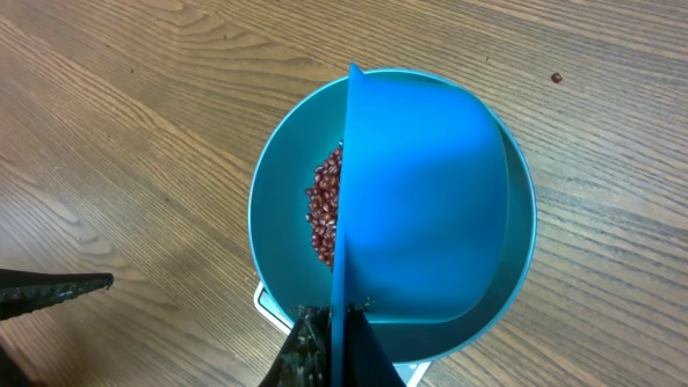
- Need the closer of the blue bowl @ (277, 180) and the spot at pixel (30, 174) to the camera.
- the blue bowl @ (277, 180)
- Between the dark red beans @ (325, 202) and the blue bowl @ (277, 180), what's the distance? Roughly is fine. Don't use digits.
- four centimetres
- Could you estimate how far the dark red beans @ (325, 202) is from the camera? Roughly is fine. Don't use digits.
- twenty-seven centimetres
